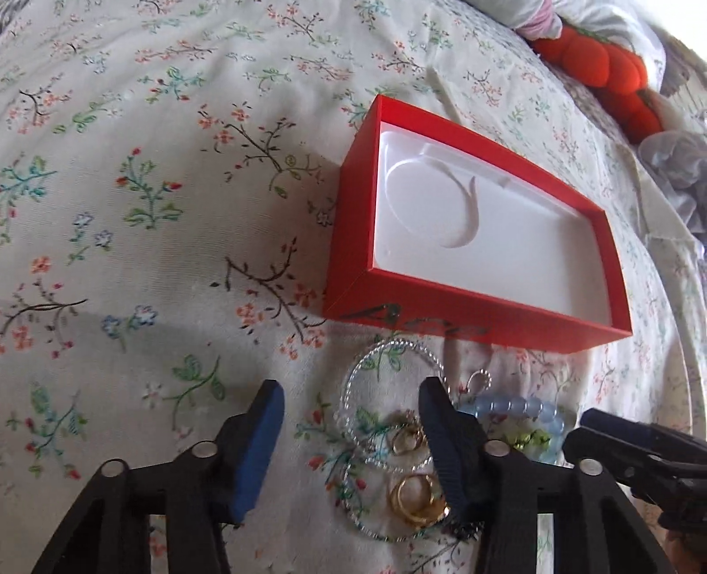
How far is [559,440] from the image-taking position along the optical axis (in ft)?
0.544

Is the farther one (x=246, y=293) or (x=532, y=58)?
(x=532, y=58)

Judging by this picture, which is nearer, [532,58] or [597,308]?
[597,308]

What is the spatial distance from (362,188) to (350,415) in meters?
0.095

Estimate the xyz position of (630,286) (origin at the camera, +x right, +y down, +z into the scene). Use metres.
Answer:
(0.332, -0.013, 0.285)

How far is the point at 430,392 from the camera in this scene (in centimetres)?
10.3

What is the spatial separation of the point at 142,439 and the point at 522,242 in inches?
8.08

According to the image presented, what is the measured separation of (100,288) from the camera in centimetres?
10.5

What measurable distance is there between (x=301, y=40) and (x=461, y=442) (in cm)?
32.9

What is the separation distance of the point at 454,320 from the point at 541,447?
0.108m

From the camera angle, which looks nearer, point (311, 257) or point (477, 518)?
point (477, 518)

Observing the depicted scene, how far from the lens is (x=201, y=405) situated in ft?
0.370

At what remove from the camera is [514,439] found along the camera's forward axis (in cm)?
15.7

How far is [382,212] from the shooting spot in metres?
0.133

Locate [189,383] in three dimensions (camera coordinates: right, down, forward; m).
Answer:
(-0.064, 0.034, 0.113)

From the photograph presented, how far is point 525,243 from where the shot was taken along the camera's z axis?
16.2 centimetres

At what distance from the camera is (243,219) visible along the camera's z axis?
141 millimetres
